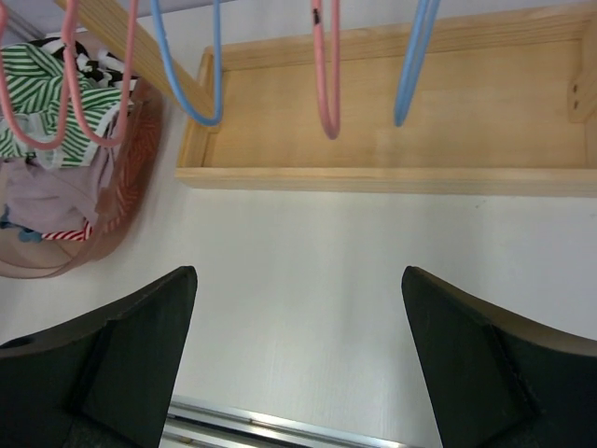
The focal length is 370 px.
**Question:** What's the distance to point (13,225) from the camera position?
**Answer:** 63.7 centimeters

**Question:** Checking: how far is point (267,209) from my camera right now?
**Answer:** 55.3 centimeters

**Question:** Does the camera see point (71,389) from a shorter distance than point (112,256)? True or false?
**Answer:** True

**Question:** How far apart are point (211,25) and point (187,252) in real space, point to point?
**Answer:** 44.6 centimeters

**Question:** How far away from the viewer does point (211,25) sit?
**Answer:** 69.7 centimeters

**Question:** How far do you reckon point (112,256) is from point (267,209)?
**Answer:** 28.7 centimeters

